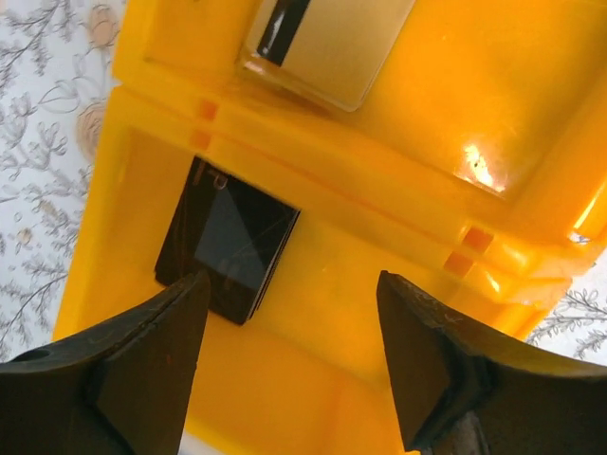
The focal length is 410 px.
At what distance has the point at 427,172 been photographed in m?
0.18

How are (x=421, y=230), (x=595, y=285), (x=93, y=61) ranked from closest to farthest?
(x=421, y=230) < (x=595, y=285) < (x=93, y=61)

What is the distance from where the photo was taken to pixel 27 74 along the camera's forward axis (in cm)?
22.3

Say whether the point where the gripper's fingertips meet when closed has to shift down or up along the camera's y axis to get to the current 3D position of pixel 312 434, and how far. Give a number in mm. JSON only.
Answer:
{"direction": "down", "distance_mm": 73}

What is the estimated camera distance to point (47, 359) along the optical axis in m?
0.07

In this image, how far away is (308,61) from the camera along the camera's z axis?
0.557ft

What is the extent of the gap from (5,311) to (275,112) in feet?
0.88

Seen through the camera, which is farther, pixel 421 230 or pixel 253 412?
pixel 253 412

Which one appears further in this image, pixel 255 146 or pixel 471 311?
pixel 471 311

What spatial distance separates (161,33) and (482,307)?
0.508ft

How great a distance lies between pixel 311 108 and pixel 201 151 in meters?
0.07

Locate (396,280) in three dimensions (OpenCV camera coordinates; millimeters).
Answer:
(30, 17, 133)

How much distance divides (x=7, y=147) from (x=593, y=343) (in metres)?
0.34

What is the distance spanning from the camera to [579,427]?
0.161 ft

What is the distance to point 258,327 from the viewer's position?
227 mm

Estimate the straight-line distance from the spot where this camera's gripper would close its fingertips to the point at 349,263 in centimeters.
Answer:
6.6

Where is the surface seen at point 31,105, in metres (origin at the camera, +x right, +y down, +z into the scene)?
(-0.154, -0.069, 0.228)

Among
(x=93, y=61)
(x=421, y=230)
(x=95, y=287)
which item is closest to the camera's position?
(x=421, y=230)

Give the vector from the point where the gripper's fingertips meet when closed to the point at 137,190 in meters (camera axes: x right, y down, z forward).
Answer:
(-0.061, -0.035, 0.007)

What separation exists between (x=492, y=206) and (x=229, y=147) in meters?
0.12

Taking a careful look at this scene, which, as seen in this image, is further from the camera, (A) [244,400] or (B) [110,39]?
(B) [110,39]

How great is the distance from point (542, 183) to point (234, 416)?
6.43 inches

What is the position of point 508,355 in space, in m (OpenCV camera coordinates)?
(0.038, 0.024, 0.075)

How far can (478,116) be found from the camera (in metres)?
0.18

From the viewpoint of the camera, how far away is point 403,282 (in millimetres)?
130

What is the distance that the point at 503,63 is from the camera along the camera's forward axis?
16.8 centimetres

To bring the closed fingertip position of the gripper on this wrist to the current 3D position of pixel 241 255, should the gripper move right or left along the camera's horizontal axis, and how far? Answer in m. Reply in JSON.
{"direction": "left", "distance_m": 0.028}
